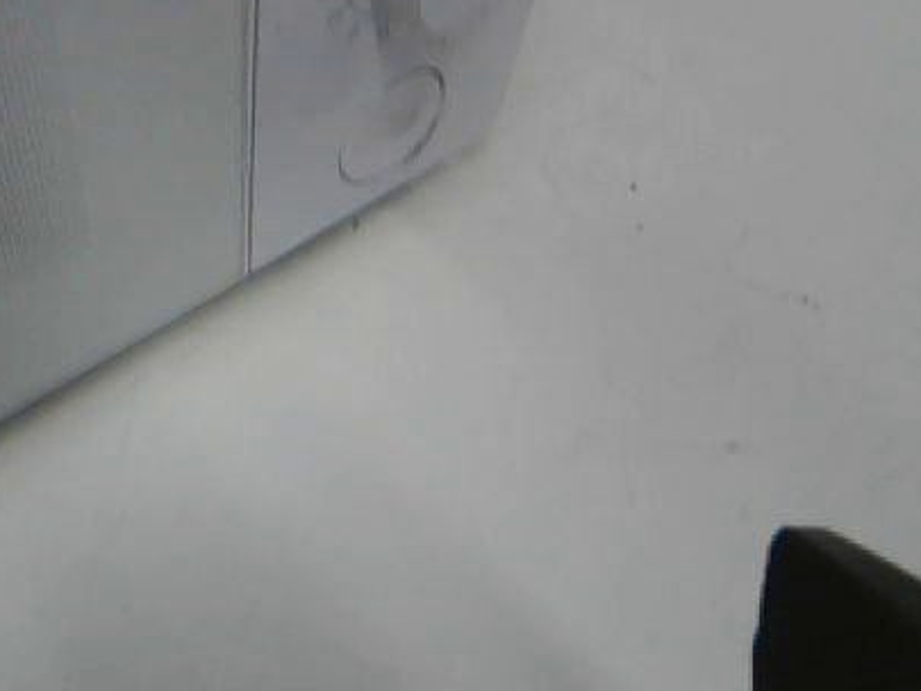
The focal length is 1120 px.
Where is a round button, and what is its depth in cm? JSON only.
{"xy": [394, 128], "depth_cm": 29.7}
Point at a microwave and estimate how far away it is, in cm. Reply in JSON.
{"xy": [30, 71], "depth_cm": 20.6}
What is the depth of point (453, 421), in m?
0.299
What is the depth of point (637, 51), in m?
0.384
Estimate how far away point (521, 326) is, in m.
0.317
